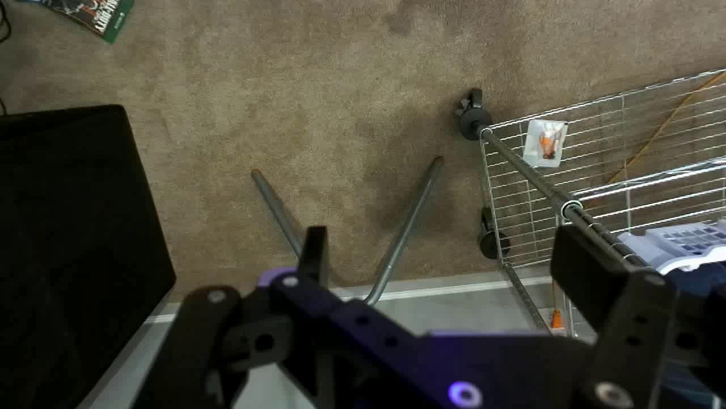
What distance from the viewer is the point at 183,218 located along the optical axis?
1.34m

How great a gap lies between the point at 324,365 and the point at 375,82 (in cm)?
116.5

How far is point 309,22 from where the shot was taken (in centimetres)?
113.6

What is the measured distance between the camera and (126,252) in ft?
3.81

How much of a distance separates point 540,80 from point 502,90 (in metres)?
0.11

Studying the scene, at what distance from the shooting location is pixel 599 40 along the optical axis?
1.16 m

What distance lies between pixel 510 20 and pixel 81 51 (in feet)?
3.92

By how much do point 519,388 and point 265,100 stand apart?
122.2 centimetres

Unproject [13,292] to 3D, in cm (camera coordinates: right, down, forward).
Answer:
(-68.8, 17.0, 81.3)

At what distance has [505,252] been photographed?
3.956 feet

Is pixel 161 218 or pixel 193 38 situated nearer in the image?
pixel 193 38

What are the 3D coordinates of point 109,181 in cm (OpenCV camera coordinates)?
(-68.9, -6.4, 111.6)

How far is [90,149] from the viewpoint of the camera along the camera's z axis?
105.9cm

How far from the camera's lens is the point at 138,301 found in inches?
47.02

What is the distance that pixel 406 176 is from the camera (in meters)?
1.29

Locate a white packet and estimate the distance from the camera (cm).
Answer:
(544, 144), 102.1 cm

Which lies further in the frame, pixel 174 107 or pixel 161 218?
pixel 161 218

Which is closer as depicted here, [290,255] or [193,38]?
[193,38]
